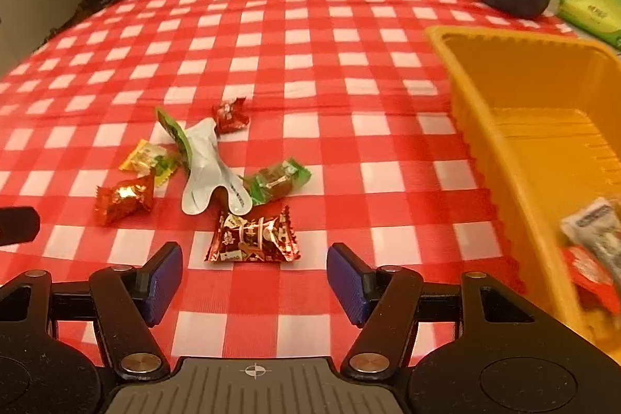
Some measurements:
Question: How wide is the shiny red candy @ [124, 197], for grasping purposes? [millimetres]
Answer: 24 millimetres

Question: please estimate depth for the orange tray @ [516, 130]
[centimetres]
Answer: 27.1 centimetres

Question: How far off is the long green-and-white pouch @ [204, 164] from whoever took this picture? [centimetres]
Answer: 25.0 centimetres

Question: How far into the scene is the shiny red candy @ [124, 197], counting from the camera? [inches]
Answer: 9.8 inches

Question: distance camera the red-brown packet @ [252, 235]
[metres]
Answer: 0.219 metres

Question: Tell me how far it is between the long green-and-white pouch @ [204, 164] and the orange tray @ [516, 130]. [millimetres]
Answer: 252 millimetres

